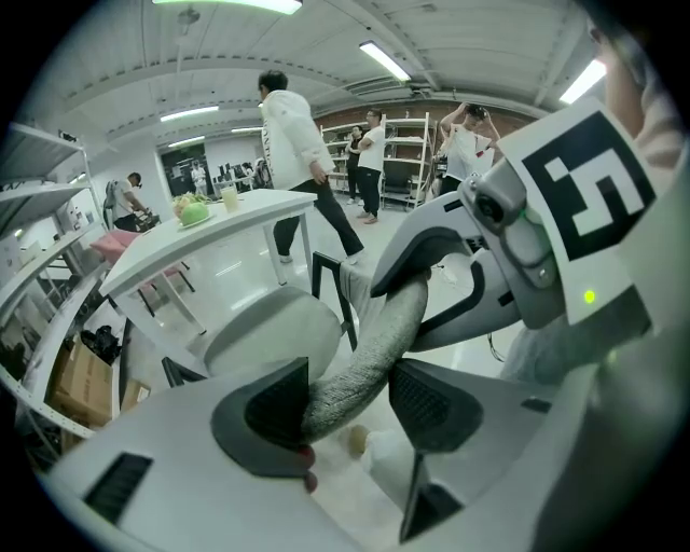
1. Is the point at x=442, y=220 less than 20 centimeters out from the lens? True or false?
True
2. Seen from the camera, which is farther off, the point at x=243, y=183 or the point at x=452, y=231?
The point at x=243, y=183
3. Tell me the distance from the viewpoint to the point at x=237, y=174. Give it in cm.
374 centimeters
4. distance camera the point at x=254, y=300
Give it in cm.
121 centimeters
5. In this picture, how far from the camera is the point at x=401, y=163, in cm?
297 centimeters
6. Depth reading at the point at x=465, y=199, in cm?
9 centimeters
